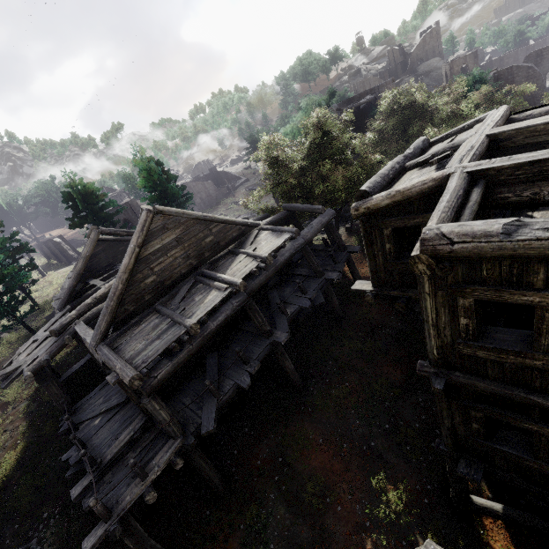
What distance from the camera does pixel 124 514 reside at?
7832mm

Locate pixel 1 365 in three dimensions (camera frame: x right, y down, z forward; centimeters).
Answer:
(-2059, 682, 2142)

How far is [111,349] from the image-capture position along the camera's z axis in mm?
9289

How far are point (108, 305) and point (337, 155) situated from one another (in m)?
15.5

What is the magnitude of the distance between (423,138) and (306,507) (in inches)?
503

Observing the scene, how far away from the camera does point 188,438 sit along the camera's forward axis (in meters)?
8.85

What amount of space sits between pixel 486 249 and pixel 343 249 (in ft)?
37.1

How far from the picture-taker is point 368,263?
26.9 feet

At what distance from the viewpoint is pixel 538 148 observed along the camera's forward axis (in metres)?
6.03

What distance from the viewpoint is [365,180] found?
59.7 feet

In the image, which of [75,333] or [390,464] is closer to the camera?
[390,464]

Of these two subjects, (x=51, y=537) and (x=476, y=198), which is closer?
(x=476, y=198)

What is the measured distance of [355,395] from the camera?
37.8 ft

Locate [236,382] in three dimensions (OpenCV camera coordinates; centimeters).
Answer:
(-135, 385, 1007)

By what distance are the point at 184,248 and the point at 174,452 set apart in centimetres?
714

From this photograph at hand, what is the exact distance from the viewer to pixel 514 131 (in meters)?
6.16

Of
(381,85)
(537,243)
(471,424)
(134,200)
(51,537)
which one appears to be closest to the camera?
(537,243)

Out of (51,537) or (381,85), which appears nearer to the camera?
(51,537)

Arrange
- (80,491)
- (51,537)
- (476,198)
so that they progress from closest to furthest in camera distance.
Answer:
1. (476,198)
2. (80,491)
3. (51,537)

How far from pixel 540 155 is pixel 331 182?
1059 cm

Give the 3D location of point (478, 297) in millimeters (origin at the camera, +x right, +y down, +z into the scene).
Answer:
(3101, 346, 4274)

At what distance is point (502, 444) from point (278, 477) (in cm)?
739

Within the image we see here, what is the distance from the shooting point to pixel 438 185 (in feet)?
19.2
